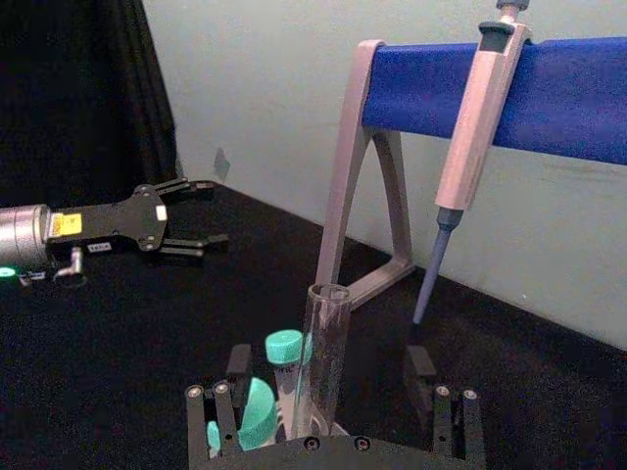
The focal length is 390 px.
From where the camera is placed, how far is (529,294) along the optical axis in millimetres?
417

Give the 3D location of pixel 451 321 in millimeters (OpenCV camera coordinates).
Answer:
(149, 92, 409)

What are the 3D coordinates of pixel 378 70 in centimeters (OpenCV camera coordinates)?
(5.8, -14.3, 33.2)

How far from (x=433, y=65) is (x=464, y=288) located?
0.891ft

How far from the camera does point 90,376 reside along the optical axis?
1.169 ft

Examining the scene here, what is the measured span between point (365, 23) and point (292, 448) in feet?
1.546

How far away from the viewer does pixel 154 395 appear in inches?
13.18

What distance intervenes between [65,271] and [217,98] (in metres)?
0.528

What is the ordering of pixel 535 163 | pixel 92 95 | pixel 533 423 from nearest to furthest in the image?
pixel 533 423 → pixel 535 163 → pixel 92 95

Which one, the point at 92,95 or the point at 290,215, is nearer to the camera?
the point at 290,215

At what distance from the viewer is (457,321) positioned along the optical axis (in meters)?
0.408

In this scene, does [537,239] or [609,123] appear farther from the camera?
[537,239]

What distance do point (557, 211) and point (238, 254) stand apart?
398mm

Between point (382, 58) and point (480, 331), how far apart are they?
0.281 m

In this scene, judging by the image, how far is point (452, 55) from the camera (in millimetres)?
283

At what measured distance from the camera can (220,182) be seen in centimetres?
85.9

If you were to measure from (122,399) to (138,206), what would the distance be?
6.78 inches

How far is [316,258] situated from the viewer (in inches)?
21.46

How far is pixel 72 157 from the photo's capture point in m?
0.848

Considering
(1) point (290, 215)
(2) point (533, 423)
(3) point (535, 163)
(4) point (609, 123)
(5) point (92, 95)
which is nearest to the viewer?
(4) point (609, 123)

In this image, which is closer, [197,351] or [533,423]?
[533,423]

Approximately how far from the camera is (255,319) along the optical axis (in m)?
0.427

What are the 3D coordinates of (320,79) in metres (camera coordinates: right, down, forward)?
(0.013, -0.217, 0.536)
